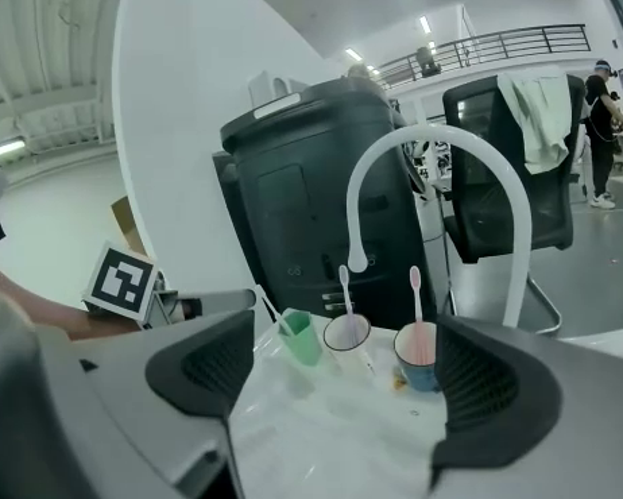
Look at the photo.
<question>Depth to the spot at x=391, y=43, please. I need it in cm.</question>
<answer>327.8</answer>
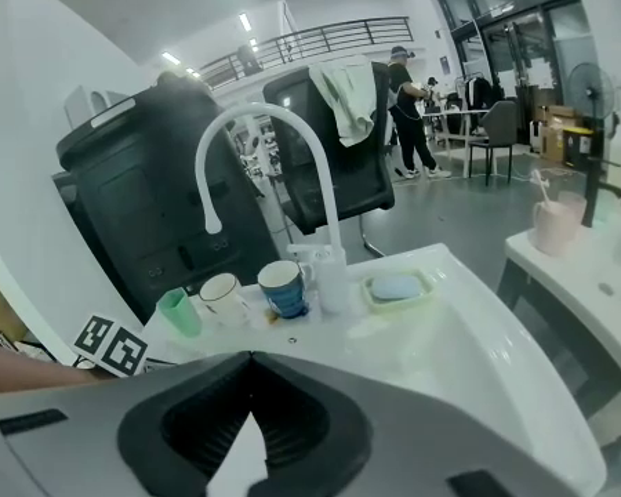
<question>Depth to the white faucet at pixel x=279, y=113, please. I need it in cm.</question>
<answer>23.9</answer>
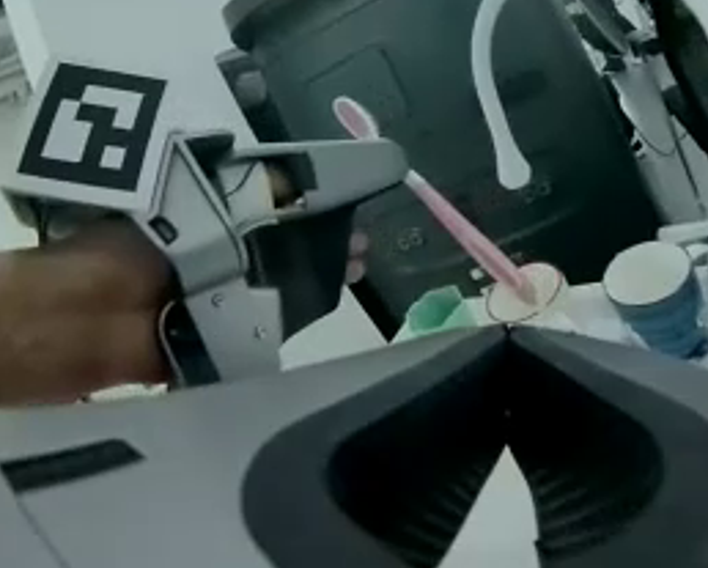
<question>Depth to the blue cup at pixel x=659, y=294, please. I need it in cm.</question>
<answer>26.1</answer>
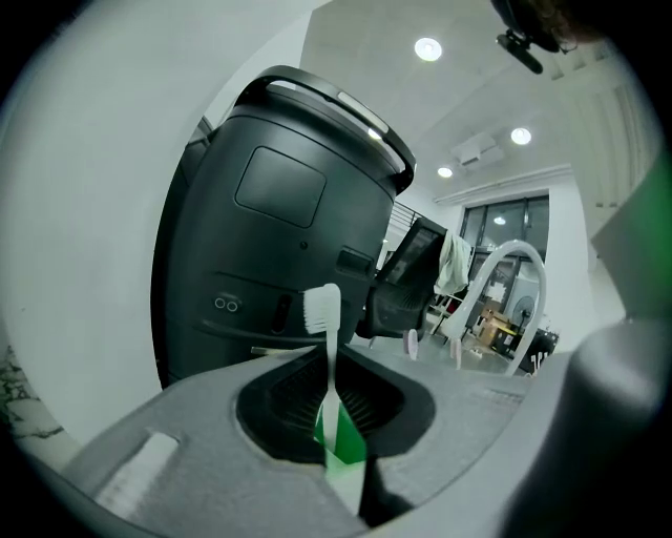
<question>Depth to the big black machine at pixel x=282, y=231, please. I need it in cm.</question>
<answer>29.4</answer>
